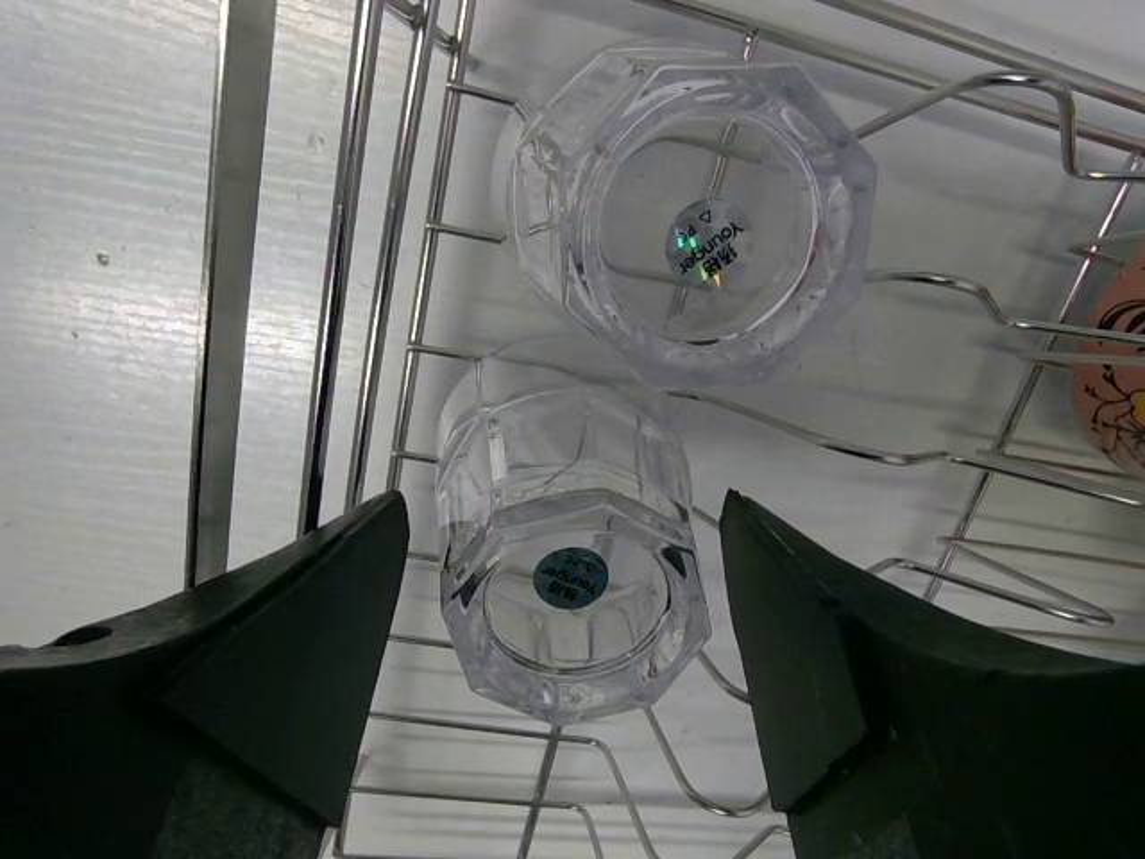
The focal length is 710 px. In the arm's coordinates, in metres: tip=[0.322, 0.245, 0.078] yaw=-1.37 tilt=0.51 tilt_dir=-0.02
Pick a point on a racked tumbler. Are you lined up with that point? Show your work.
Racked tumbler: pixel (569, 577)
Going straight down, the gripper lands at: (561, 512)
Offset right in the picture ~ -0.001 m
Offset up in the picture ~ 0.004 m
Picture right, in the arm's axes = (cos(yaw), sin(yaw)) = (cos(-1.37), sin(-1.37)) = (0.199, -0.980)
Picture up, in the arm's axes = (-sin(yaw), cos(yaw)) = (0.980, 0.199)
Move = offset right * picture right + offset up * picture up = -0.001 * (0.199, -0.980) + 0.004 * (0.980, 0.199) = (0.004, 0.002) m
Goal = tip + move = (0.322, 0.245) + (0.004, 0.002) = (0.326, 0.247) m
Length of the move = sqrt(0.004**2 + 0.002**2) = 0.004 m
Lined up (within 0.02 m)? 0.004 < 0.02, so yes
